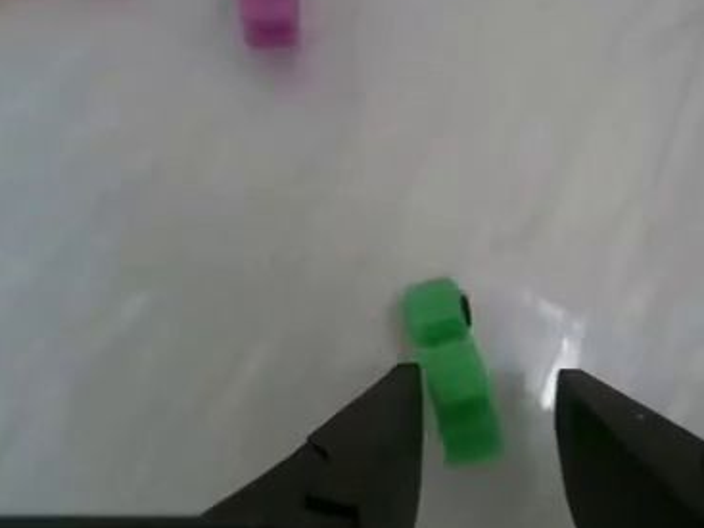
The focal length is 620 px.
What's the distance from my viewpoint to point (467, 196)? 12.2 centimeters
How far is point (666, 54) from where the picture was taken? 12.9 centimeters
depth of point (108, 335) 11.6 centimeters
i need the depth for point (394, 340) 11.6 centimeters
